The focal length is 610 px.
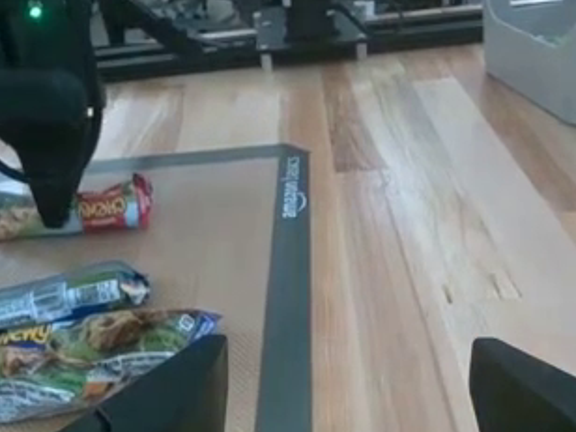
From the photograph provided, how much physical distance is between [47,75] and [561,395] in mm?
321

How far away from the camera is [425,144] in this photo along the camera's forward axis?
494 millimetres

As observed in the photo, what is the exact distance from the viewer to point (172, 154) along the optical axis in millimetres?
525

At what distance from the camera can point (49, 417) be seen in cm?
27.5

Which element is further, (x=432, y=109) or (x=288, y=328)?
(x=432, y=109)

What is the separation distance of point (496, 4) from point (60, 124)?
45.7cm

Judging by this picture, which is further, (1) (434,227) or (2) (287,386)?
(1) (434,227)

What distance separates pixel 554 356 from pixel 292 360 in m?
0.123

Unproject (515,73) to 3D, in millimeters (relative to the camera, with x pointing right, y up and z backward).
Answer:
(210, 131, -568)

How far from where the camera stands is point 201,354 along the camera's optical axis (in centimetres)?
9.5

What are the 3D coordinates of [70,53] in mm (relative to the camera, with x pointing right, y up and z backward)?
(-130, 97, -369)

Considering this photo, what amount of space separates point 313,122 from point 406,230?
20.3cm

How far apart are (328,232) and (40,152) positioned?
18.3 centimetres

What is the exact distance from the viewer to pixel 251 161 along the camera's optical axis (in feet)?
1.633

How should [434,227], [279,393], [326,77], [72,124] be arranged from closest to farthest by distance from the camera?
1. [279,393]
2. [72,124]
3. [434,227]
4. [326,77]

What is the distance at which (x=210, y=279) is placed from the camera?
359mm

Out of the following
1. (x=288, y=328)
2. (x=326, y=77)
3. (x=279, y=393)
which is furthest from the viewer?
(x=326, y=77)

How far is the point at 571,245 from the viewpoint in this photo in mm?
353

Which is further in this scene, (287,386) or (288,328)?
(288,328)

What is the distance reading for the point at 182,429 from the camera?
74mm

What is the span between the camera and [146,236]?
40.9 centimetres

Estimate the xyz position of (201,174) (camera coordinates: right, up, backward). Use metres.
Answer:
(-0.069, 0.032, -0.486)

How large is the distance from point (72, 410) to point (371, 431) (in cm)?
13.4
